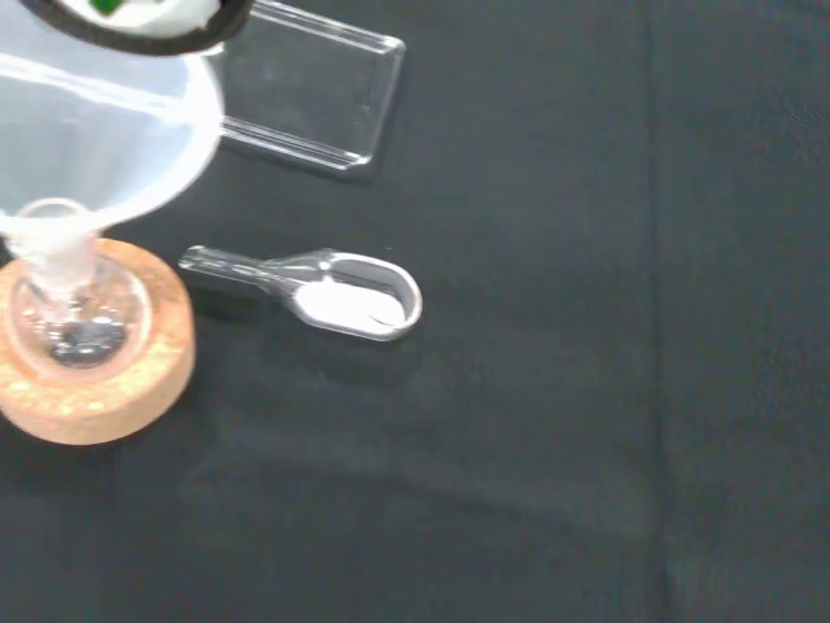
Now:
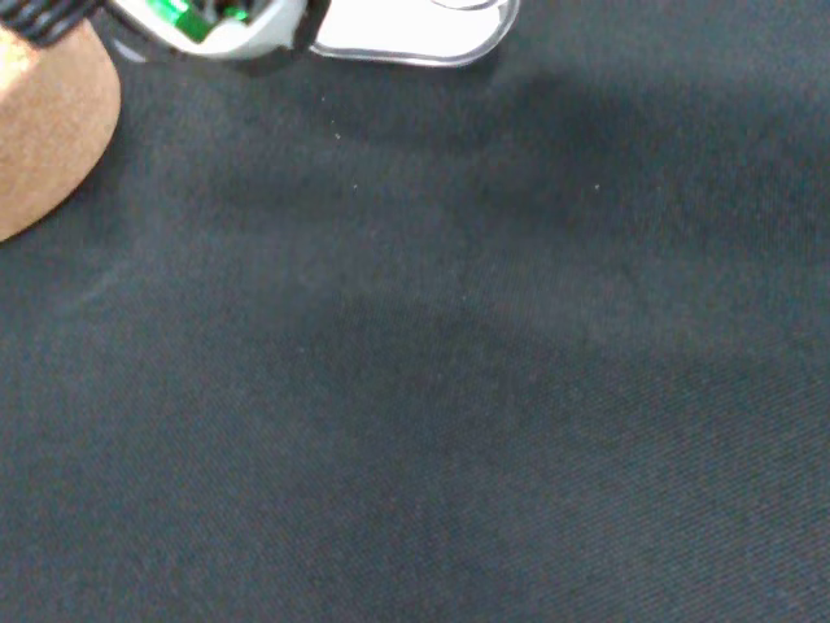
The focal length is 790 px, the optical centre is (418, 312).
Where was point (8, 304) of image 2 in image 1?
[155, 469]
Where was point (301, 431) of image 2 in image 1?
[323, 540]
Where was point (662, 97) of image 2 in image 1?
[477, 365]
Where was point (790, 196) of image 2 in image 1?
[530, 424]
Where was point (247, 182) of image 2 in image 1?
[276, 399]
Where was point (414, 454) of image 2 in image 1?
[376, 550]
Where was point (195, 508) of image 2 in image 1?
[279, 579]
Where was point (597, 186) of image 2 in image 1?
[450, 413]
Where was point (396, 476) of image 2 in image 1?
[369, 561]
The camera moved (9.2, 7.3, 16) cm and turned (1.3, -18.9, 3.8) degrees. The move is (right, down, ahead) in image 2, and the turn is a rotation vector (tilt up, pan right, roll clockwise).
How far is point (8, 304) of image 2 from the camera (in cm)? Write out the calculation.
Match in image 1: (155, 469)
Lens distortion: small
Corrected for the turn = (155, 469) rotated by (-1.3, 18.9, -3.8) degrees = (435, 488)
Disparity in x = 435 - 8 = 427 px
Pixels from centre = 435 - 418 = 17 px
Depth = (focal length × move right - pixels from centre × move ahead) / disparity = (790 × 9.2 - 17 × 16) / 427 = (7268 - 272) / 427 = 6996 / 427 = 16.4 cm
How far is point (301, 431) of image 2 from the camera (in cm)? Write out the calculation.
Match in image 1: (323, 540)
Lens distortion: small
Corrected for the turn = (323, 540) rotated by (-1.3, 18.9, -3.8) degrees = (603, 561)
Disparity in x = 603 - 301 = 302 px
Pixels from centre = 603 - 418 = 185 px
Depth = (focal length × move right - pixels from centre × move ahead) / disparity = (790 × 9.2 - 185 × 16) / 302 = (7268 - 2960) / 302 = 4308 / 302 = 14.3 cm
